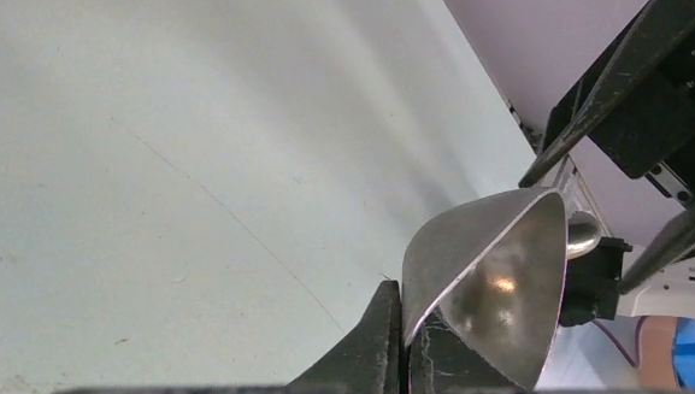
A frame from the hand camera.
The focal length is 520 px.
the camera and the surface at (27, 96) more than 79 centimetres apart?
Nope

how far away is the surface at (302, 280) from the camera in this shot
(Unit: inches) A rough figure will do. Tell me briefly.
In camera coordinates, the surface at (302, 280) has a depth of 17 inches.

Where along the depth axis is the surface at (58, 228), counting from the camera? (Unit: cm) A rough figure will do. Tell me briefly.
In camera coordinates, the surface at (58, 228) has a depth of 34 centimetres.

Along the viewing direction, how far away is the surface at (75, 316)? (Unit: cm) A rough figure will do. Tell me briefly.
In this image, the depth of the surface at (75, 316) is roughly 33 centimetres.

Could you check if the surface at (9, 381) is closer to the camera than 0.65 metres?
Yep

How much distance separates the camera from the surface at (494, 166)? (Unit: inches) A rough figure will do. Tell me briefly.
The surface at (494, 166) has a depth from the camera of 26 inches.

